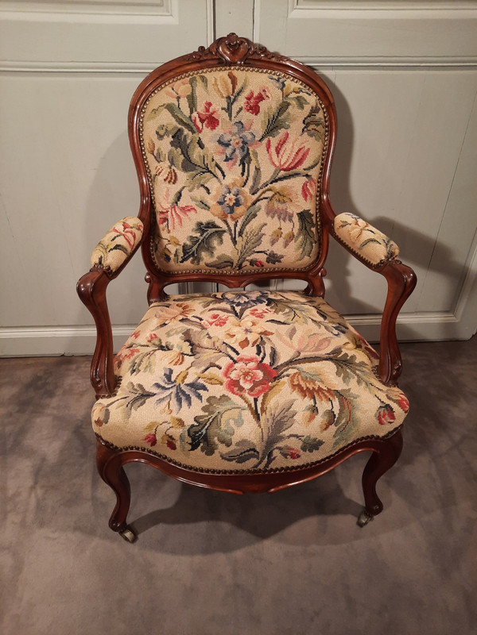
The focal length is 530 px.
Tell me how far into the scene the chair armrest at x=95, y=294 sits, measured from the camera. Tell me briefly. 99.1 cm.
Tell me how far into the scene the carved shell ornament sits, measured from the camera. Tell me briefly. 118.2 cm.
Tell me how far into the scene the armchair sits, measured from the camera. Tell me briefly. 110.7 cm.
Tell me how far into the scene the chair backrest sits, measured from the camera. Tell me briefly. 123.3 cm.
